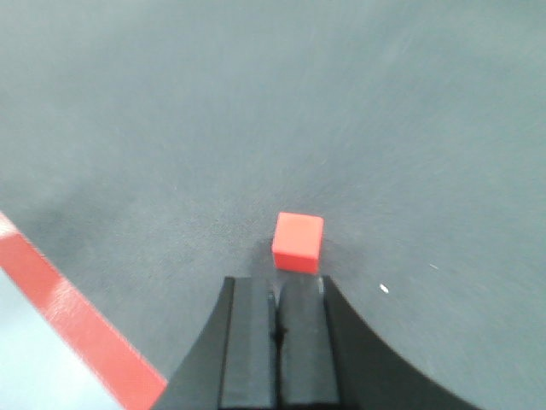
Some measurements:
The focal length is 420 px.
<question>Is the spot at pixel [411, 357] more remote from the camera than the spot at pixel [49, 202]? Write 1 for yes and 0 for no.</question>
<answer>0</answer>
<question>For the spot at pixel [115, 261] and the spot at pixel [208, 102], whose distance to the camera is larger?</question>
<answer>Looks like the spot at pixel [208, 102].</answer>
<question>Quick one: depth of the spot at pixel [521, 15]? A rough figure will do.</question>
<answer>Looks like 20 inches.</answer>
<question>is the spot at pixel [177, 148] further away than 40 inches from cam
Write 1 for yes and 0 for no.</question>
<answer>0</answer>
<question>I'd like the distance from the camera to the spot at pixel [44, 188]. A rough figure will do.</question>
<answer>16 inches from the camera.</answer>
